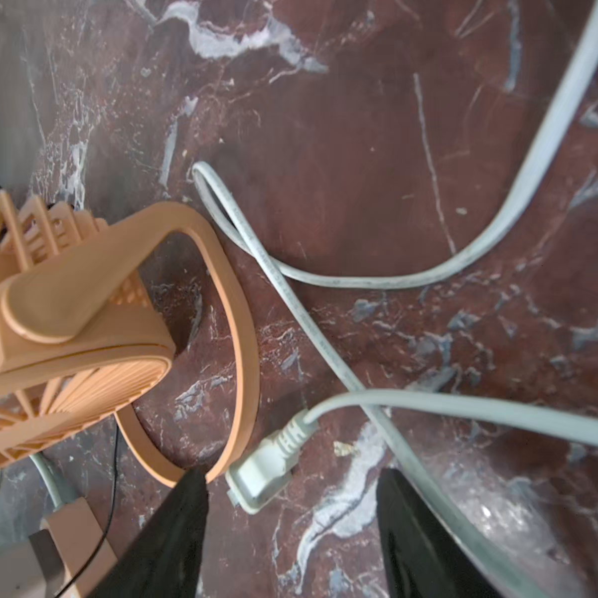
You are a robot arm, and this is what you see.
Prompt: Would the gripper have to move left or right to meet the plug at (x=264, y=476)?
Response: My answer: left.

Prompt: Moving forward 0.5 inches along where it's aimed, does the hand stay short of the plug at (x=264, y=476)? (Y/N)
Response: Y

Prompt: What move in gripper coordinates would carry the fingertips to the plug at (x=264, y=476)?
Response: It's 0.4 inches to the left, 1.1 inches down and 1.0 inches forward.

